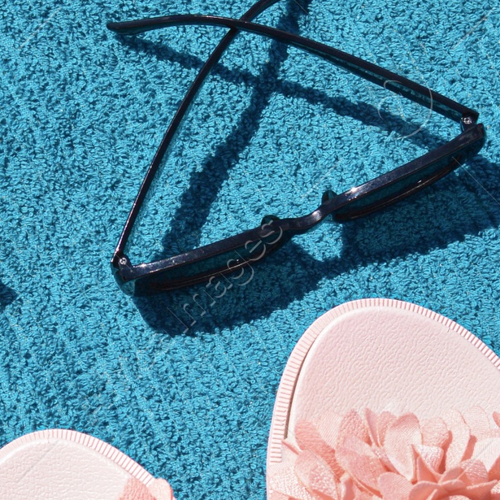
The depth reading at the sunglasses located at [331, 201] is 494 millimeters.
